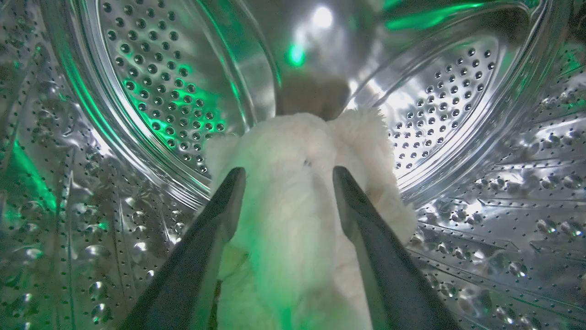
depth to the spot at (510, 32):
9.0 inches
